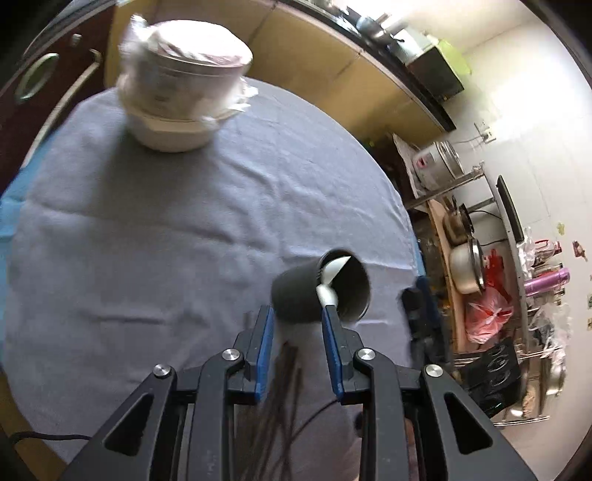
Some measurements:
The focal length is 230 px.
Between the rice cooker located at 437,163 and the white bowl located at 181,96, which is at greater depth?
=> The rice cooker.
Depth check: is the black utensil cup located at 299,293 in front of the spot at 327,108 from the camera's point of view? Write 1 for yes and 0 for no.
=> 1
At what distance from the camera does the spot at 259,298 appear?
=> 27.7 centimeters.
